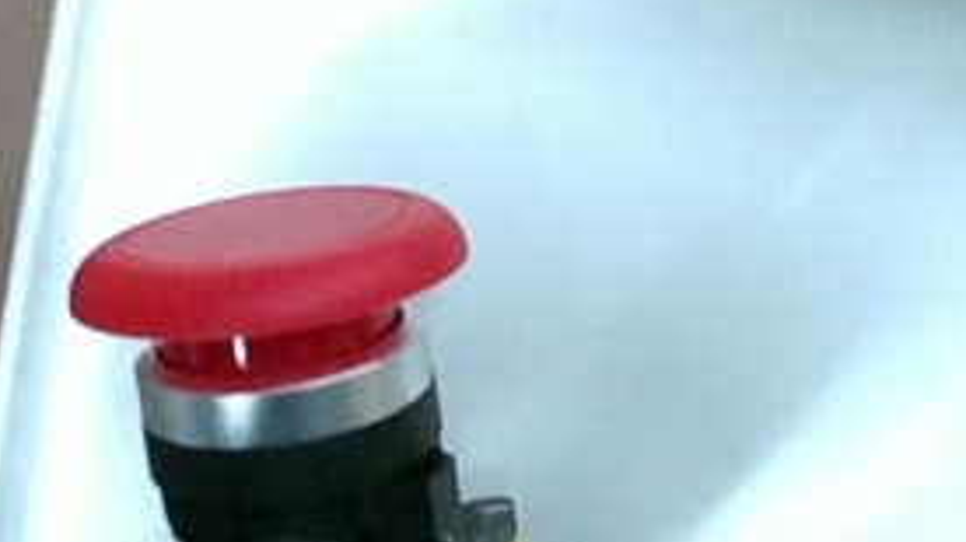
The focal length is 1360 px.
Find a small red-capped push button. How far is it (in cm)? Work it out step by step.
Position in the image: (267, 288)
Endpoints: (85, 322), (464, 258)
Size in pixels = sqrt((464 - 85)**2 + (322 - 258)**2) = 384 px
Actual size ~ 3.8 cm
Depth = focal length * actual size / size in pixels = 1360 * 3.8 / 384 = 13.5 cm
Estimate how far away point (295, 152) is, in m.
0.27
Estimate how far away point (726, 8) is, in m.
0.26
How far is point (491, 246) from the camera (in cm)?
27.1
